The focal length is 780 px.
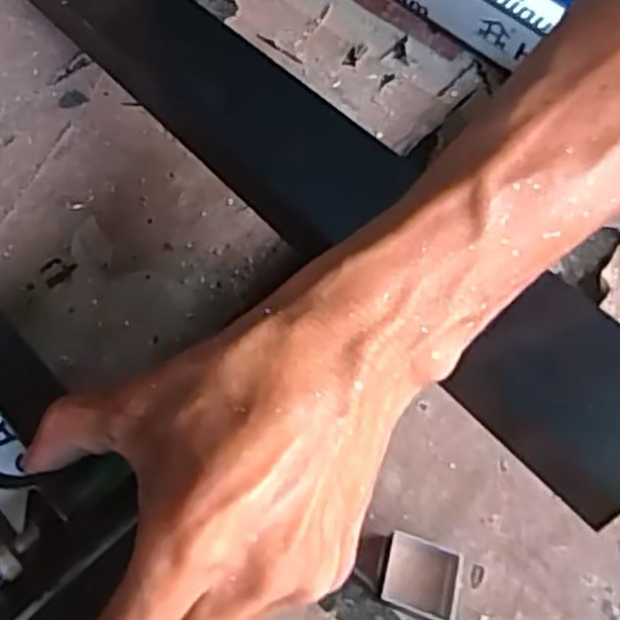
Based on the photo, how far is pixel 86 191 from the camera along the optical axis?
368 millimetres

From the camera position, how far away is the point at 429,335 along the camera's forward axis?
24.7 centimetres

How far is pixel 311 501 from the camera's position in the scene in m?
0.227

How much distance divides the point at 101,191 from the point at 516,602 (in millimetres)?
244

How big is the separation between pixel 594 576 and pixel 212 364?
0.611ft

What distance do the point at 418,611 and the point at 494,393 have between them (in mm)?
92

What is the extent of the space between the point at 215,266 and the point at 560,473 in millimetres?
165

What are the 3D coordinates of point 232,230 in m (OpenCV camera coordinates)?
(-0.039, -0.040, 0.373)

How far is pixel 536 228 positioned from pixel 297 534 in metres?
0.114

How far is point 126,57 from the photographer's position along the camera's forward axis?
34.5 centimetres

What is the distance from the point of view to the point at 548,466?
27.4 cm

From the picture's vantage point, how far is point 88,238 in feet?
1.176

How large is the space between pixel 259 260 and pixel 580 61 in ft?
0.543

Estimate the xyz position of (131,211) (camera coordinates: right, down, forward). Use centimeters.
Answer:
(-8.8, -4.9, 36.9)

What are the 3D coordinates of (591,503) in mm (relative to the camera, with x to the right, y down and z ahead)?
(79, 55, 264)

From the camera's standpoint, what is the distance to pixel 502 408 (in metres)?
0.286

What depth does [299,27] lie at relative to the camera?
43.4 centimetres

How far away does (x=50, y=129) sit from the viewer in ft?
1.240
